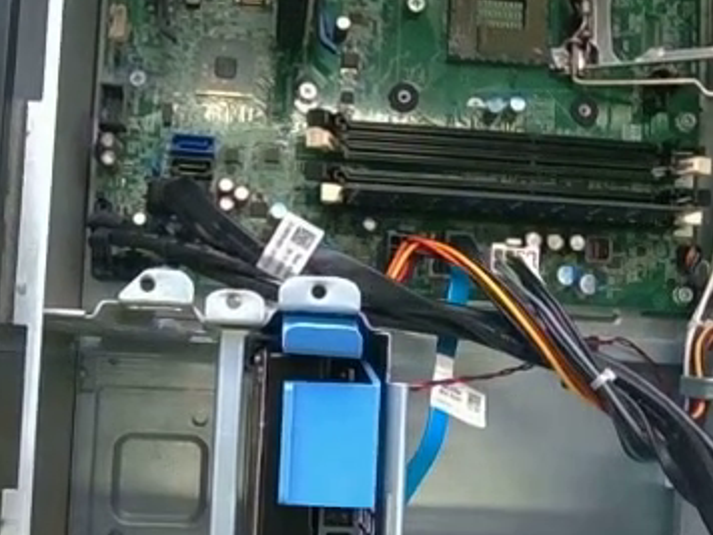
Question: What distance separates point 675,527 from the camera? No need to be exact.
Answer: Its depth is about 28 cm.

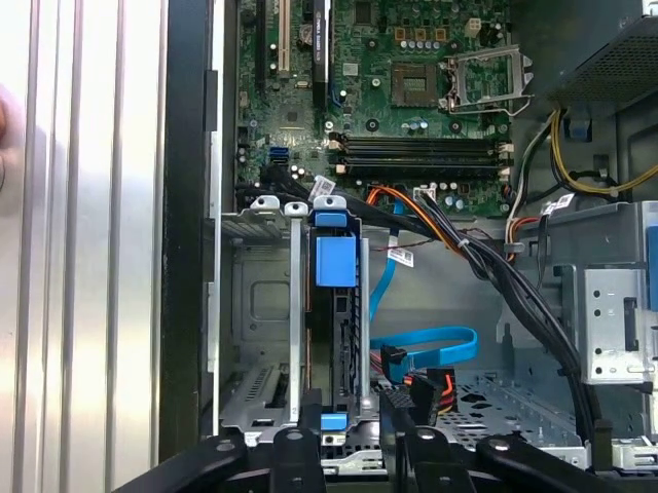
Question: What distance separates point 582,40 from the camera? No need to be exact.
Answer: Its depth is about 28 cm.

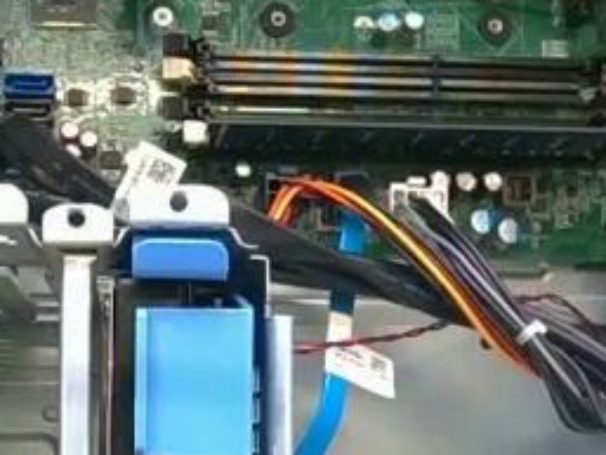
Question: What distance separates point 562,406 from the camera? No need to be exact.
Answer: Its depth is about 27 cm.

